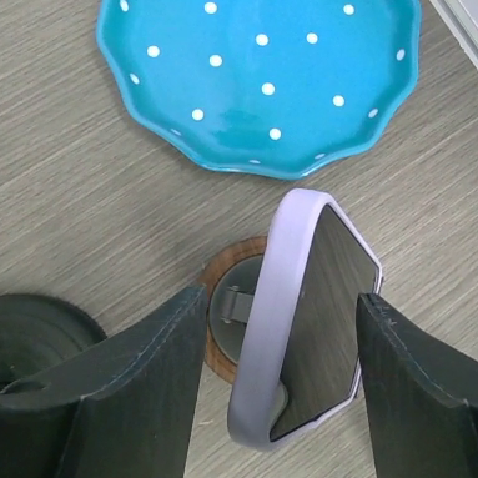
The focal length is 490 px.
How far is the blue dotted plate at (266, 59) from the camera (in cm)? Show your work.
Real span ≈ 18.5 cm
Edge pixels: (109, 63), (417, 63)
Span in the image = 417 − 109 = 308 px
Depth = focal length × real span / span in the image = 490 × 18.5 / 308 = 29.4 cm
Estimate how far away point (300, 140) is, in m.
0.303
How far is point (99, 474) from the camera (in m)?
0.072
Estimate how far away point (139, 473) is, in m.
0.090
